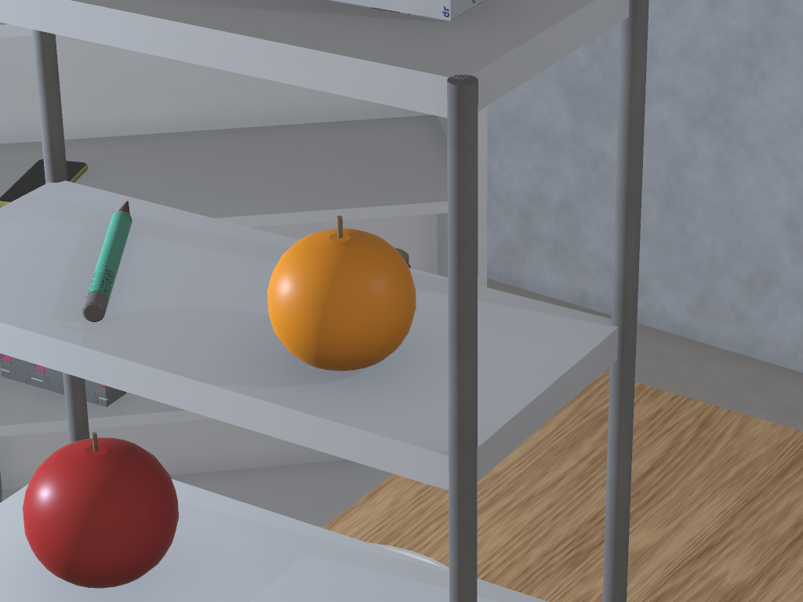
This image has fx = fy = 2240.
At what distance from the camera does the pen @ (107, 265) appear in cm? Just the number.
111
I need the depth offset of the surface at (430, 559) relative to the surface at (512, 346), please. Report lengths in cm. Just the number.
40
Can you tell how far the surface at (159, 210) is from the camera in cm? Just the number.
120
How far off is the surface at (345, 499) from the pen @ (107, 265) in cm? Just the number.
227
Of the surface at (103, 250) and the surface at (345, 499), which is a longer way from the camera?
surface at (345, 499)
How far does the surface at (14, 280) lie from the point of view of this shot in cm? Just the number.
112
Checking: how far is the surface at (128, 593) from my camera right now in cm? Just the number.
118
